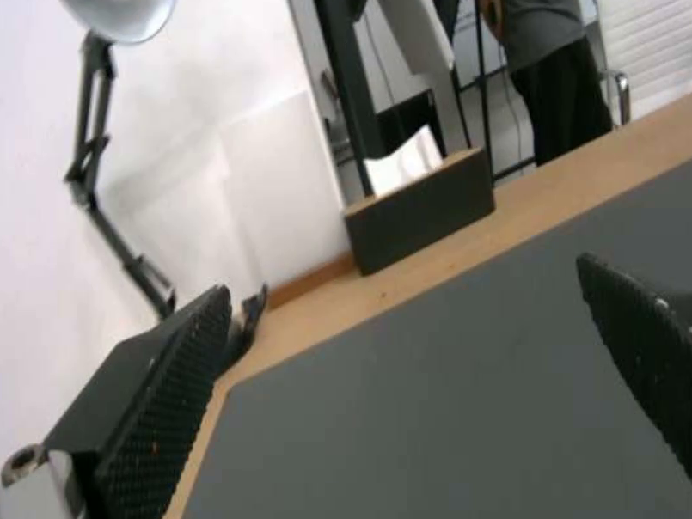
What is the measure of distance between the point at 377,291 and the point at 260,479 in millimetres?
270

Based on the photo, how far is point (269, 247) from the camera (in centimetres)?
71.8

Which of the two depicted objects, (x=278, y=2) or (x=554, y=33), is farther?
(x=554, y=33)

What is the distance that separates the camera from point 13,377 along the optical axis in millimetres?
767

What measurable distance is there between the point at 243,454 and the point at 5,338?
615 millimetres

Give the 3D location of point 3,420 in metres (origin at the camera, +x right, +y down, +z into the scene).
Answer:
(-0.612, 0.216, 0.781)

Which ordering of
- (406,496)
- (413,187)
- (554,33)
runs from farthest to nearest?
(554,33), (413,187), (406,496)

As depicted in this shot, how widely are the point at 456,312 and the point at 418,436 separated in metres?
0.153

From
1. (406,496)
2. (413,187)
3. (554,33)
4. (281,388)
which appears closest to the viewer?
(406,496)

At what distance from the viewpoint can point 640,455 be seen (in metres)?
0.243

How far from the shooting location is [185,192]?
0.722 m

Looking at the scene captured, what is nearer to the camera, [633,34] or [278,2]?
[278,2]

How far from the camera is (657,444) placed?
0.803ft

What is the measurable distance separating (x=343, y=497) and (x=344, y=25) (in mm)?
688

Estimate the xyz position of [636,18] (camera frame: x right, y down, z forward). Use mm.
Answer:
(1304, -811, 1787)

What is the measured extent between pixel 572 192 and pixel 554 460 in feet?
1.413

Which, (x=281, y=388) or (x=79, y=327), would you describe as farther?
(x=79, y=327)

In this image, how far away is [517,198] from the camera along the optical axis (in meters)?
0.663

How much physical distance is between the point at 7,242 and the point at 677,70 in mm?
2389

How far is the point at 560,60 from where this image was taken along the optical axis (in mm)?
1600

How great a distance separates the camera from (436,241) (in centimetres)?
64.6

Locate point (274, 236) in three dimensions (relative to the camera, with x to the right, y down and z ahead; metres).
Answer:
(-0.120, -0.029, 0.719)

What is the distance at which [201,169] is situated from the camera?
0.716 metres
